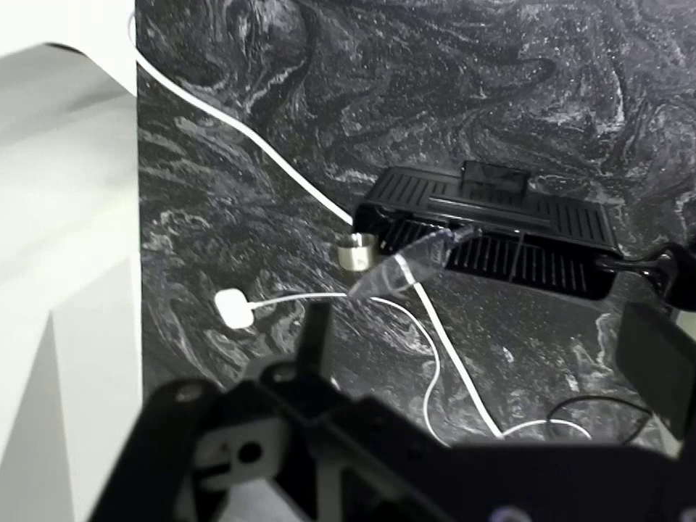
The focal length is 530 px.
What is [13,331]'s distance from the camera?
2.064 feet

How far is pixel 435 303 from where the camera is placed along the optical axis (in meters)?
0.684

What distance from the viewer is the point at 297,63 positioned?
1.945 feet

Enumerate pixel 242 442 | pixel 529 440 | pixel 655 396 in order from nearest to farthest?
pixel 242 442, pixel 655 396, pixel 529 440

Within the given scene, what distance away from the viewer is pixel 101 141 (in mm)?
975

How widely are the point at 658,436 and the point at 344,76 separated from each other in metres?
0.607

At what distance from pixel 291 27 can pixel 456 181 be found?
0.243 m

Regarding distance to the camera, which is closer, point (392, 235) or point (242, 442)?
point (242, 442)

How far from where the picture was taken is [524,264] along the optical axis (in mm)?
490

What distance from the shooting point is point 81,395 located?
0.718 metres

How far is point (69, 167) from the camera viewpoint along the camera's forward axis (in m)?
0.893

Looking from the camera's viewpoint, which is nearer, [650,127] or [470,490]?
[470,490]

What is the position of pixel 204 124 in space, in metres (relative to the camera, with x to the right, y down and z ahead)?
(-0.172, -0.165, 0.654)

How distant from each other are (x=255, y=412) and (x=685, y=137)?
56.5 centimetres

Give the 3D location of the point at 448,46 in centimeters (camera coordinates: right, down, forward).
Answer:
(10.4, -22.0, 54.3)

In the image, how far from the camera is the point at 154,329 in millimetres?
837

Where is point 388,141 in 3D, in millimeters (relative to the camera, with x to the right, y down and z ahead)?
(46, -136, 603)

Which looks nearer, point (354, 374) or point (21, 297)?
point (21, 297)

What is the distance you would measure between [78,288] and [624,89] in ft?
2.213

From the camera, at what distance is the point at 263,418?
11.2cm

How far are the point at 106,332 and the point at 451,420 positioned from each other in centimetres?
49.9

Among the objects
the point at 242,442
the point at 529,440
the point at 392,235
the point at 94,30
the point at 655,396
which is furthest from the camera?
the point at 529,440

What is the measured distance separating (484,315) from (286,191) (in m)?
0.296
